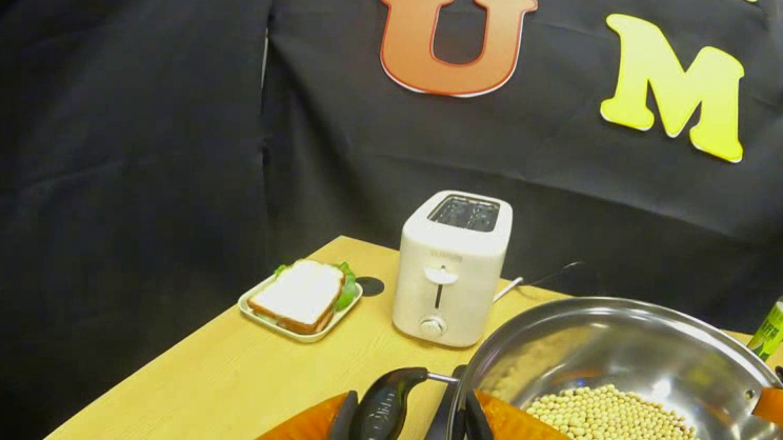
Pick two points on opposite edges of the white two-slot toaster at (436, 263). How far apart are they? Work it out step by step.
True size: about 11.7 cm
Opposite edges: (400, 255), (499, 279)
Size in pixels = sqrt((499 - 400)^2 + (279 - 255)^2) = 102 px
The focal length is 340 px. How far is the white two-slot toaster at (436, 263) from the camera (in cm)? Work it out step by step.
Depth = focal length * true size / size in pixels = 340 * 11.7 / 102 = 39.0 cm
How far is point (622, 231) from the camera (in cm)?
59.2
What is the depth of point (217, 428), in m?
0.233
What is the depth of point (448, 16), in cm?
50.4
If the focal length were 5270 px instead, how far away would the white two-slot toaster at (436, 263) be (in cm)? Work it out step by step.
Depth = focal length * true size / size in pixels = 5270 * 11.7 / 102 = 604.5 cm
